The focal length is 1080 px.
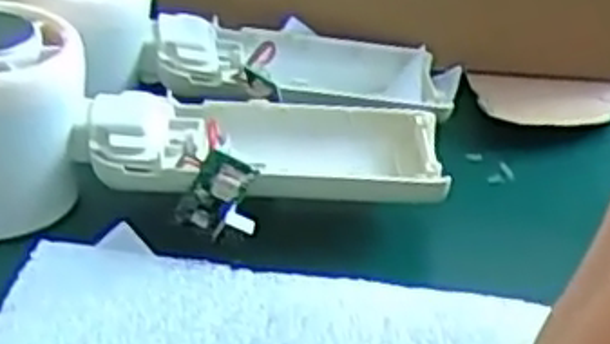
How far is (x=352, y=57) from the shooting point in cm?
41.6

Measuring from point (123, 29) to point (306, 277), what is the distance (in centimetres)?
11.8

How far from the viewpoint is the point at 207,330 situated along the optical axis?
0.908ft

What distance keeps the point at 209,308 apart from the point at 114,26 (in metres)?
0.119

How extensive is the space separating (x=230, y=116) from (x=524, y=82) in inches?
5.25

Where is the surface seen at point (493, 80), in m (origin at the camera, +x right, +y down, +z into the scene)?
(0.074, -0.036, 0.420)

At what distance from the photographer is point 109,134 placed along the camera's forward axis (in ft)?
1.042

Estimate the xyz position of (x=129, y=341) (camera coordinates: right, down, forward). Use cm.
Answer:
(-4.4, 4.2, 27.1)

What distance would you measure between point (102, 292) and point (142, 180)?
43 millimetres

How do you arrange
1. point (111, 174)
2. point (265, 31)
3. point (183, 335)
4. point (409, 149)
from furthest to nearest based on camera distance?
point (265, 31)
point (409, 149)
point (111, 174)
point (183, 335)

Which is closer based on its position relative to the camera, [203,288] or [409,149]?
[203,288]

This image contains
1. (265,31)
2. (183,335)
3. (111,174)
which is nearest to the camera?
(183,335)

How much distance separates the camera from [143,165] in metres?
0.314

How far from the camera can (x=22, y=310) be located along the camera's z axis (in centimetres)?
27.8

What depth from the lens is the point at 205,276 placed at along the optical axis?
295mm

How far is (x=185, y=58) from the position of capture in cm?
37.2

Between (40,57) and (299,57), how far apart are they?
126 mm

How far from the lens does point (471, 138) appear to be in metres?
0.386

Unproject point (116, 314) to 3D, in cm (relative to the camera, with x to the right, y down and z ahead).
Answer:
(-4.8, 3.7, 27.9)

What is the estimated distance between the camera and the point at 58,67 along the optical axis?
0.310m

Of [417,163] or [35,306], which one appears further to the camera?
[417,163]

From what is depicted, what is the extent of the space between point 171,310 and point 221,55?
137 mm
